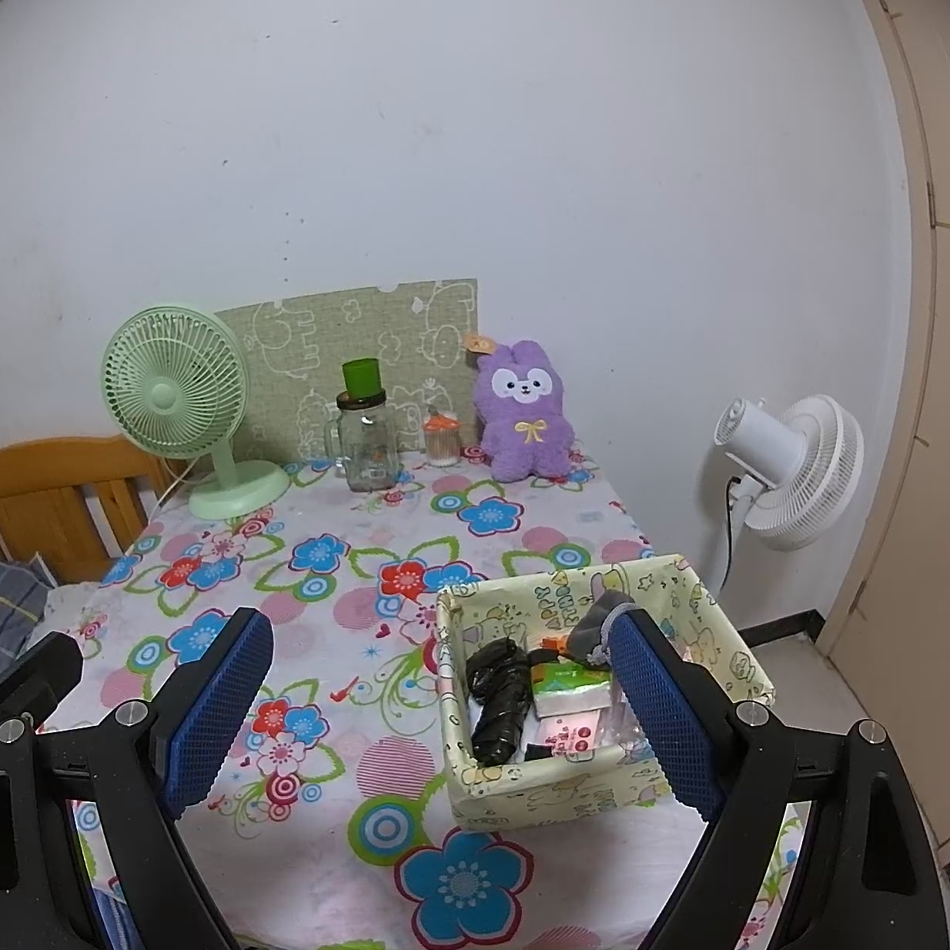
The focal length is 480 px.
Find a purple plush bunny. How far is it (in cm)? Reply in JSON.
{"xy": [519, 390], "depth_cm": 67.5}
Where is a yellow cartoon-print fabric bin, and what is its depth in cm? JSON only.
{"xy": [527, 794], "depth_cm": 20.8}
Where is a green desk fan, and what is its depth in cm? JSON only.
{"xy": [172, 366], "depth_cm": 50.8}
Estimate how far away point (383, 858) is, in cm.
23.7
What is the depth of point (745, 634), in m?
1.135
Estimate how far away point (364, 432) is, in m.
0.654
